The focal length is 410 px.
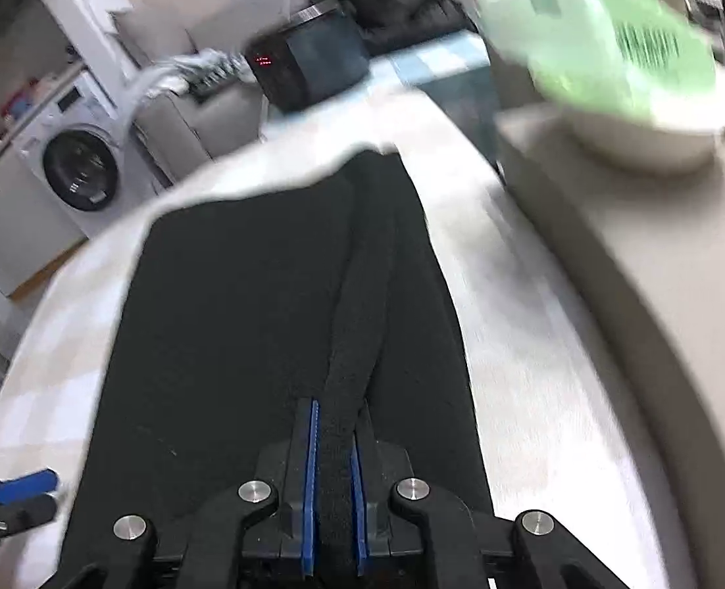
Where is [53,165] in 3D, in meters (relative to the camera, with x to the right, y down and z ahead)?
(-1.648, -0.729, 1.629)

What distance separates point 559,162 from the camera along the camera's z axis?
0.206 metres

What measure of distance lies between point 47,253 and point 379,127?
280.0 cm

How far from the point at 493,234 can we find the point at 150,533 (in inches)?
10.12

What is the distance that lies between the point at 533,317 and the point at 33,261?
10.322ft

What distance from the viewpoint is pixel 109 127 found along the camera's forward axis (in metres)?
1.569

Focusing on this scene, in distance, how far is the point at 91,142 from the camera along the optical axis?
1602 mm

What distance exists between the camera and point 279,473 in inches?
3.28

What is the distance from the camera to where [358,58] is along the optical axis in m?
0.916

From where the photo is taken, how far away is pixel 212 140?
161.6 centimetres

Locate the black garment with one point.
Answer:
(243,320)

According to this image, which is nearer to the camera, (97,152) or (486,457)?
(486,457)

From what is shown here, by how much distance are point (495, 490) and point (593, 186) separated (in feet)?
0.522

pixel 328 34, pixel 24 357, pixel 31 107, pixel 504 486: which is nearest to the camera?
pixel 504 486

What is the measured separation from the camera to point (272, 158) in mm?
493

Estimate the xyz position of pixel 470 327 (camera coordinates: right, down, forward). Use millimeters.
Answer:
(61, 18, 221)

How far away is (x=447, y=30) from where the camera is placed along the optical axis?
0.994 metres

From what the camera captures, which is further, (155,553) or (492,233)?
(492,233)
